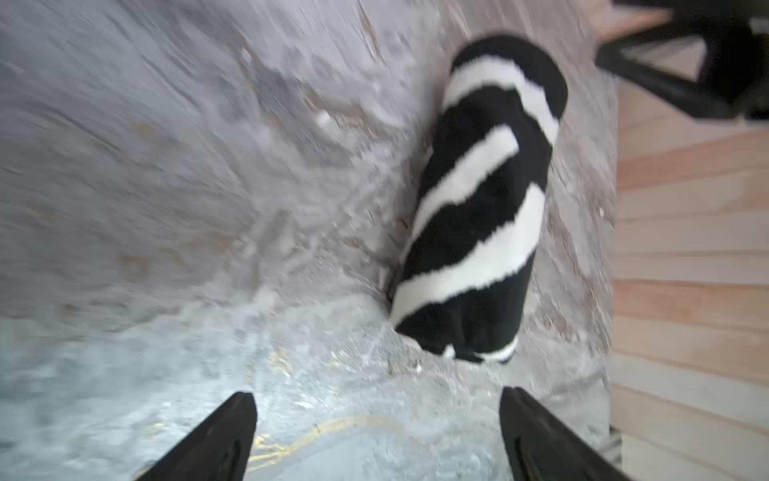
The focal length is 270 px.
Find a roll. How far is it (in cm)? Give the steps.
Position in the image: (478, 200)
Edges: (444, 356), (522, 37)
Apparent size = sqrt((522 - 444)^2 + (356 - 37)^2) = 328 px
Actual size: about 25.2 cm
Distance = focal length * actual size / apparent size = 270 * 25.2 / 328 = 20.7 cm
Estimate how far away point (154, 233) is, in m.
0.155
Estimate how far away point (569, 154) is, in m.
0.425
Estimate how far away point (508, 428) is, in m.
0.090
